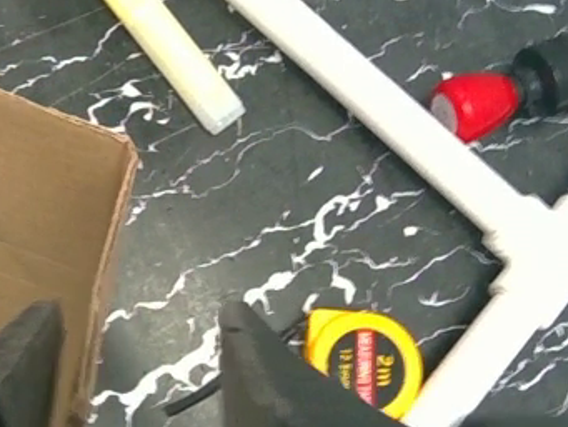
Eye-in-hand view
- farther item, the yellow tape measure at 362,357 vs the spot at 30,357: the yellow tape measure at 362,357
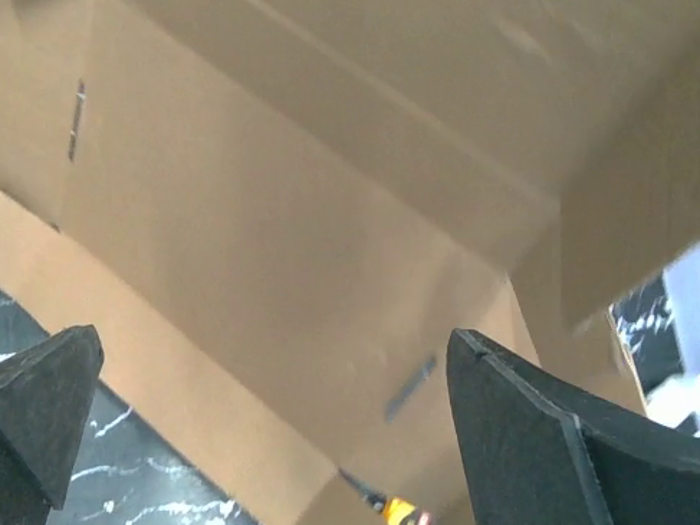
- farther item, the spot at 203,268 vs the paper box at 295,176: the spot at 203,268
